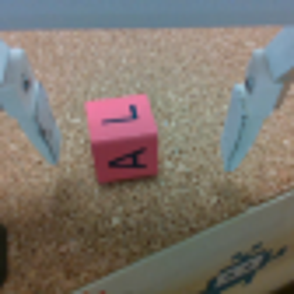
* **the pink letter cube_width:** 1.3 inches
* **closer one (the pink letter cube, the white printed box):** the pink letter cube
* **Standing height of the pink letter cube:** 1.3 inches
